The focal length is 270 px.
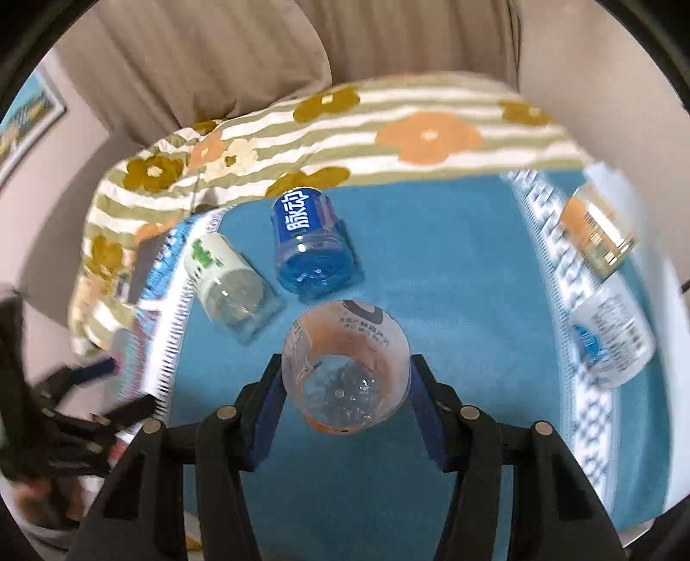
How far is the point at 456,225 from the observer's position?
0.239 meters

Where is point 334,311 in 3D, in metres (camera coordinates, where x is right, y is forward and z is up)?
(-0.005, 0.120, -0.008)

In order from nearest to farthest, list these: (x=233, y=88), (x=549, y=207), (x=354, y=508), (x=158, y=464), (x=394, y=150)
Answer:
(x=158, y=464) → (x=354, y=508) → (x=549, y=207) → (x=394, y=150) → (x=233, y=88)

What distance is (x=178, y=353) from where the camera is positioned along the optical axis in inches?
10.17

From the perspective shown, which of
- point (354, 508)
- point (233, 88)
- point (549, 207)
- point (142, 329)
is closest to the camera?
point (354, 508)

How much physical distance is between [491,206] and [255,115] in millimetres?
1073

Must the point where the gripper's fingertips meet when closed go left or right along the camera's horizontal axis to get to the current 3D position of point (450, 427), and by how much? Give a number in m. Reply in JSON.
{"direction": "right", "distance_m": 0.031}

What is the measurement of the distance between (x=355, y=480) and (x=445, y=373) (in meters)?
0.107

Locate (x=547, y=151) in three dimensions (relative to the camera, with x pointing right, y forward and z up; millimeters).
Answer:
(503, 444, 354)

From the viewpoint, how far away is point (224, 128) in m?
0.920

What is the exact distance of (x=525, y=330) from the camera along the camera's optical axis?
17.8 cm

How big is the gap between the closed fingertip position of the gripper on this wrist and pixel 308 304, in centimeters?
12.1

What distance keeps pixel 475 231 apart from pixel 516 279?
0.063 m

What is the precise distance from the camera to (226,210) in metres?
0.356

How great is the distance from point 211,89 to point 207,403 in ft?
4.835

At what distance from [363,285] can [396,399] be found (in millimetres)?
145

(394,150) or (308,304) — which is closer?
(308,304)

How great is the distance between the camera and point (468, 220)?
0.238 metres

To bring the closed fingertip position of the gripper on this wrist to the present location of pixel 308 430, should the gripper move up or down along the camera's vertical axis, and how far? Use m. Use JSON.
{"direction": "down", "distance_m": 0.073}

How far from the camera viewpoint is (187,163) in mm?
948

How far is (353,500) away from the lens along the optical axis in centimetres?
15.4

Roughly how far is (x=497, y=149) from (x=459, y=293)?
54.5 centimetres

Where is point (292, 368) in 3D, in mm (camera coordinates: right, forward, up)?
(-22, 105, -31)

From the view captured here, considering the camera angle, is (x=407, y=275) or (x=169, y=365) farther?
(x=169, y=365)

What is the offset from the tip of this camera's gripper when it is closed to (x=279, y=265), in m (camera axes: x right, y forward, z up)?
(-0.053, 0.073, 0.058)

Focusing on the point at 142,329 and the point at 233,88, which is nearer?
the point at 142,329

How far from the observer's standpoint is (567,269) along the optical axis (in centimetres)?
18.6
